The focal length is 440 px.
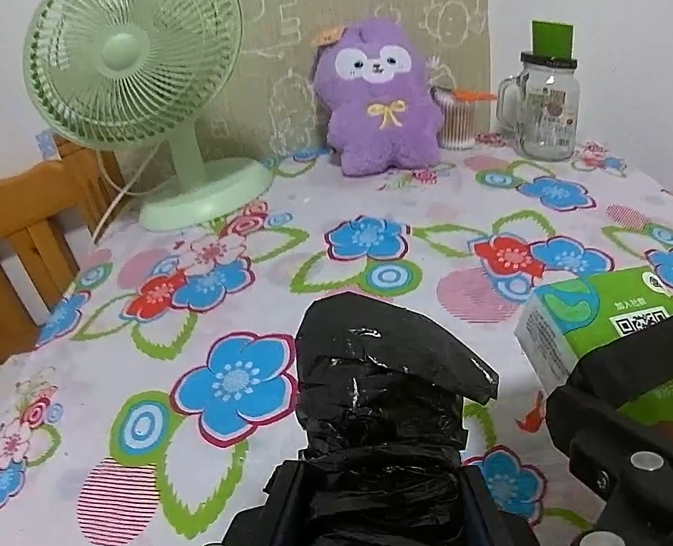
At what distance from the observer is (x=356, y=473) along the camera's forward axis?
0.320ft

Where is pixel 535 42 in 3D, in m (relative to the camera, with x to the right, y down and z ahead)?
(0.235, -0.305, 0.459)

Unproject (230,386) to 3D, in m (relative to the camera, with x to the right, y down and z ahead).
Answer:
(-0.068, 0.070, 0.266)

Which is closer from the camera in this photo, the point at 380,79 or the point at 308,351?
the point at 308,351

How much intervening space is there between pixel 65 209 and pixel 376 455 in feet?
2.345

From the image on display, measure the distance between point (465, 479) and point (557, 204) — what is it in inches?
15.50

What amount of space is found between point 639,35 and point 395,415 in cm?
80.6

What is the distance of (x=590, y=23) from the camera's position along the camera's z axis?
1.776 feet

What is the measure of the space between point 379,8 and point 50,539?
0.673 meters

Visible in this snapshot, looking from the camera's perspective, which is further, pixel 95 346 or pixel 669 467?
pixel 95 346

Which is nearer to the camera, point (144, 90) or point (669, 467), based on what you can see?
point (669, 467)

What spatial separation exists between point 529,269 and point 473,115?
0.314 m

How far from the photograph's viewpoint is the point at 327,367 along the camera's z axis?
10.7 cm

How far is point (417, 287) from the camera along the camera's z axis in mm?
323

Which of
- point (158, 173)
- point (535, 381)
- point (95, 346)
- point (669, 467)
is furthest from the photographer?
point (158, 173)

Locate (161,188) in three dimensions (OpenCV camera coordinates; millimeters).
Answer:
(-233, -120, 551)

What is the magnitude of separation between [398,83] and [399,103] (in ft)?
0.091

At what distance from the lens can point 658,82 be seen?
1.924ft

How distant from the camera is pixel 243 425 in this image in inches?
9.39

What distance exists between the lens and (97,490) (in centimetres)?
21.0

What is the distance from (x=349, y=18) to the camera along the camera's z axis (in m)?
0.546

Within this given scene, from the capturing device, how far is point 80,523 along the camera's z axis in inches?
7.56

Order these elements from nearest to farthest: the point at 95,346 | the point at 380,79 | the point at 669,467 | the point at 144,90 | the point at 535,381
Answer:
the point at 669,467 < the point at 535,381 < the point at 95,346 < the point at 144,90 < the point at 380,79
